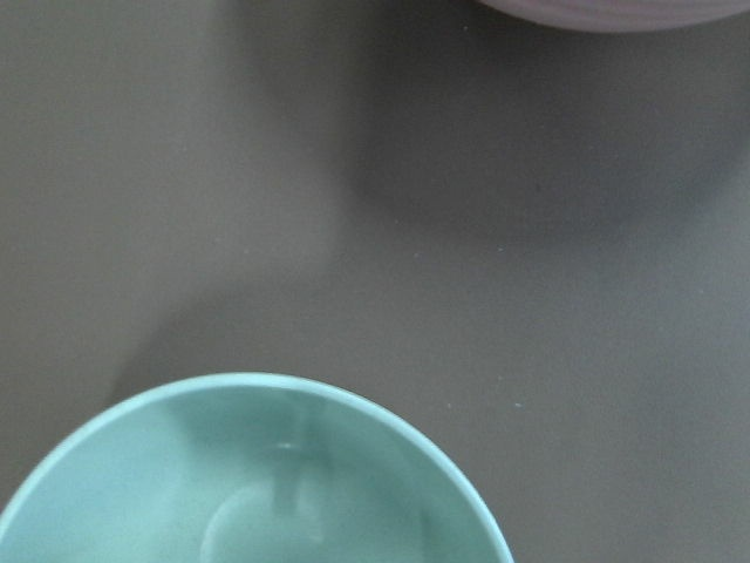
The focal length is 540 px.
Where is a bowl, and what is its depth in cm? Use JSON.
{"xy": [227, 468], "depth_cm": 17.8}
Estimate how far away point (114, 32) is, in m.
0.194
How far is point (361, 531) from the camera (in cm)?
18.1
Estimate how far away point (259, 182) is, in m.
0.191
